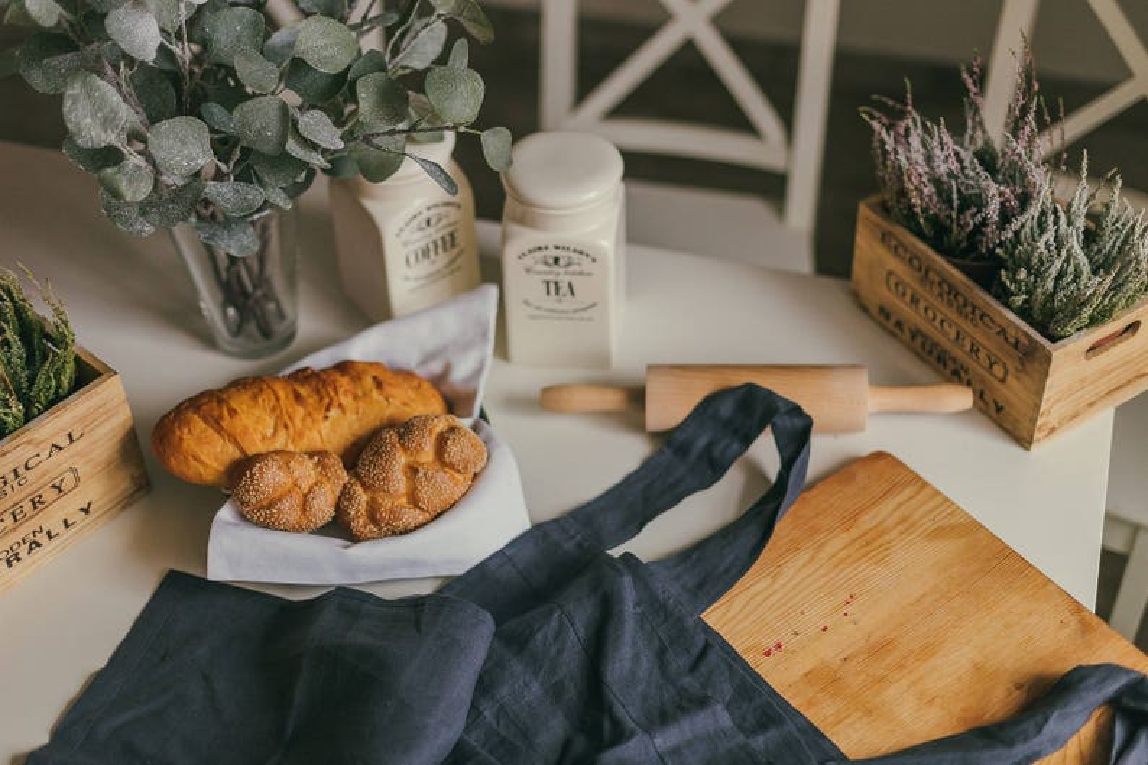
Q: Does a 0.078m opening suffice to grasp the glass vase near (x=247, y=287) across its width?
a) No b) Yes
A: a) No
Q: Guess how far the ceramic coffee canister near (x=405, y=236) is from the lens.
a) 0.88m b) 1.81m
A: b) 1.81m
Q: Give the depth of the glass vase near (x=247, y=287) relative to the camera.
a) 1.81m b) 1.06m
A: a) 1.81m
